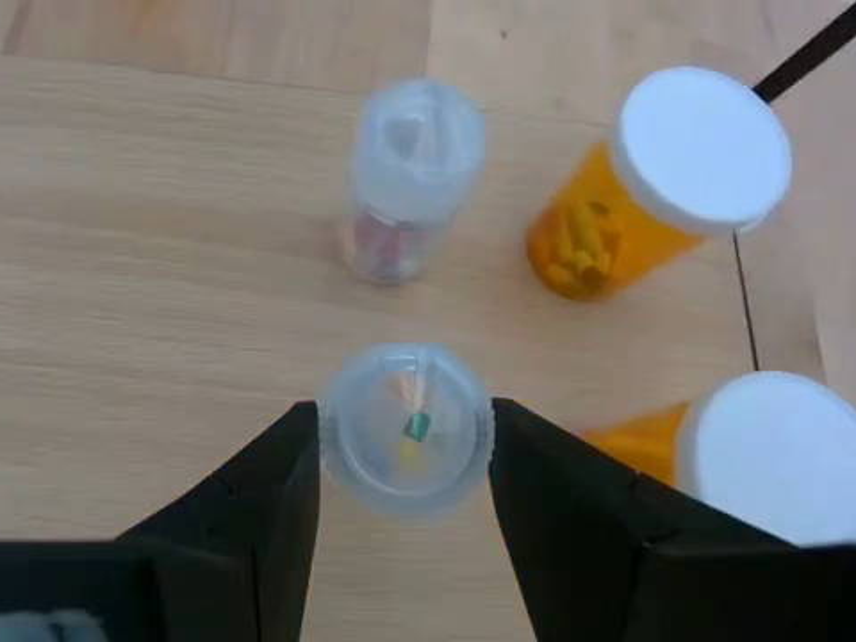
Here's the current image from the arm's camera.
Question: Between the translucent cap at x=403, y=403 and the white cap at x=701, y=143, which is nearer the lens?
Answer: the translucent cap

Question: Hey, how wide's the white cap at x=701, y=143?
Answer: 44 mm

